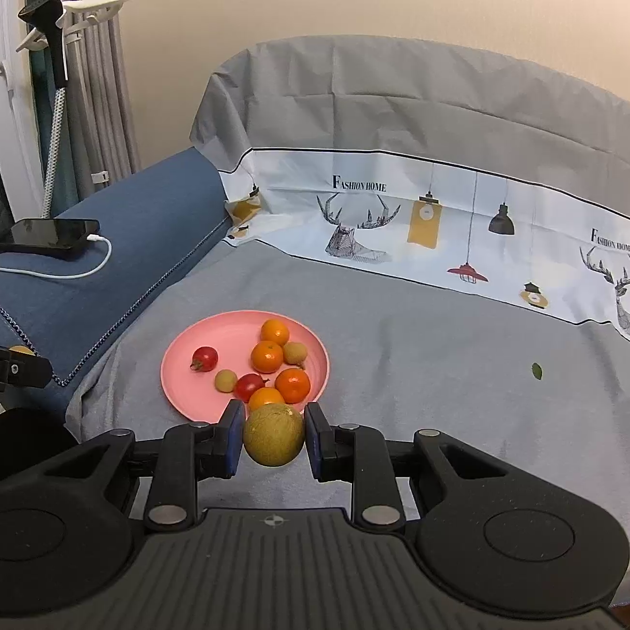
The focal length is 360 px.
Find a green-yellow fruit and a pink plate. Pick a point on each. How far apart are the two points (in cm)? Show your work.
Green-yellow fruit: pixel (274, 434), depth ≈ 12.2 cm
Pink plate: pixel (231, 333), depth ≈ 48.5 cm
Gap in the image plane ≈ 6.4 cm
Depth gap = 48.5 − 12.2 = 36.3 cm
Straight-line distance = √(gap in the image plane² + depth gap²) = √(6.4² + 36.3²) = 36.9 cm
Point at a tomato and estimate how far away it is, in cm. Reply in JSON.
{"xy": [204, 357], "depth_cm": 42.5}
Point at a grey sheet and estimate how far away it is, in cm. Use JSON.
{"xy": [417, 355], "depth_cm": 45.3}
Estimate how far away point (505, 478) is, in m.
0.061
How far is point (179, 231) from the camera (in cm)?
57.5
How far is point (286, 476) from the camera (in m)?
0.329
